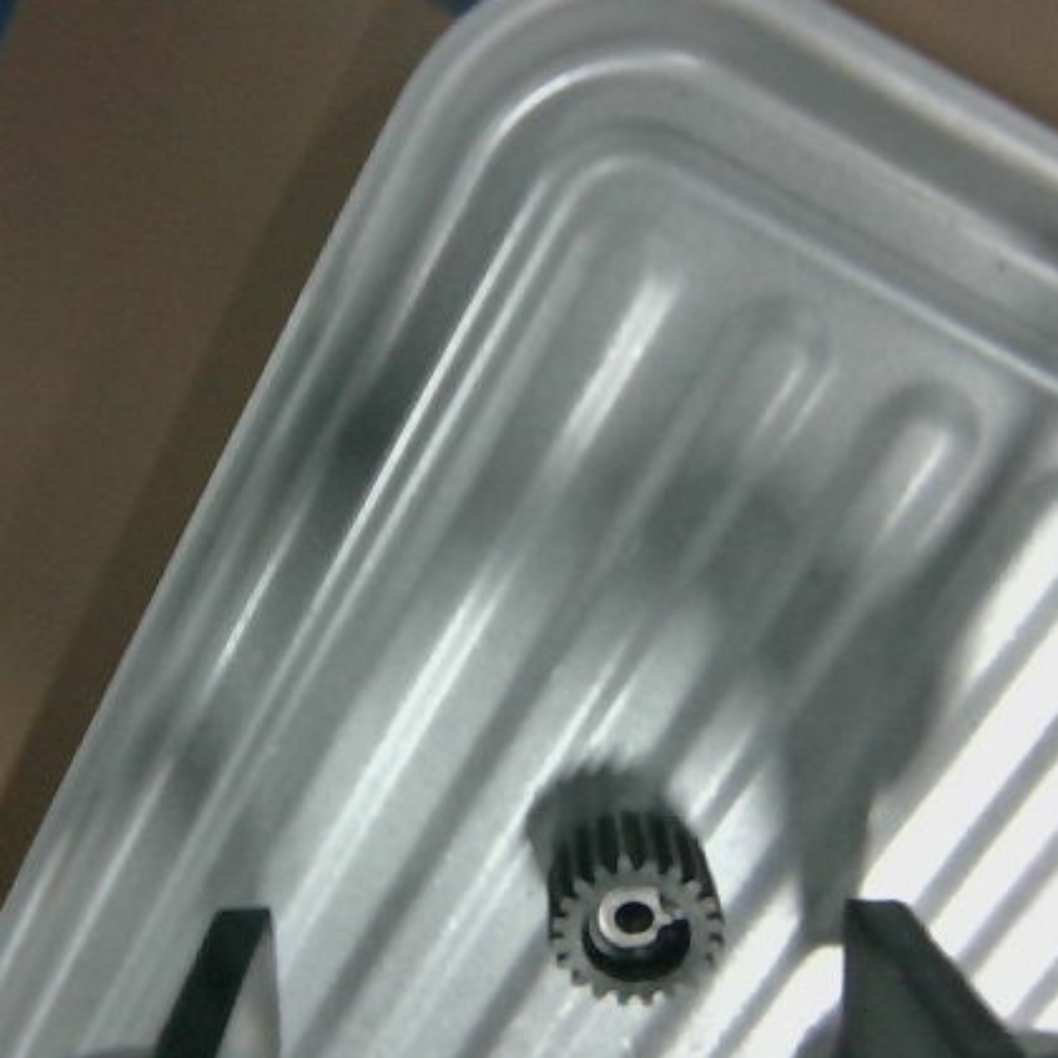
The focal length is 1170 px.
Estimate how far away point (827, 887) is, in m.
0.151
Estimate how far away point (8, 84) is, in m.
0.134
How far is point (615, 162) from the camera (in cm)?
13.1
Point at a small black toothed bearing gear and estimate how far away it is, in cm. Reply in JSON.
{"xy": [633, 908], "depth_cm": 14.9}
